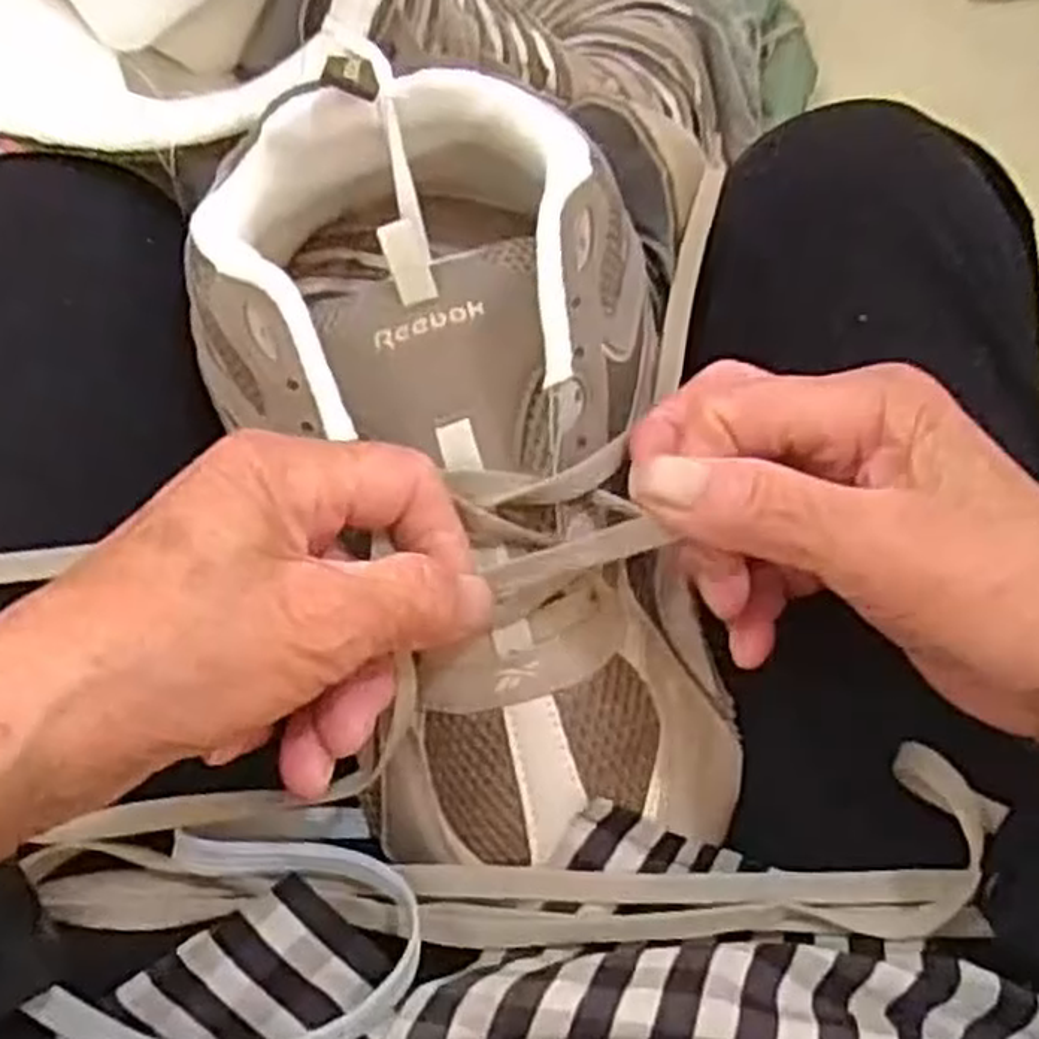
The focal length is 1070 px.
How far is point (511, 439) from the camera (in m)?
0.26
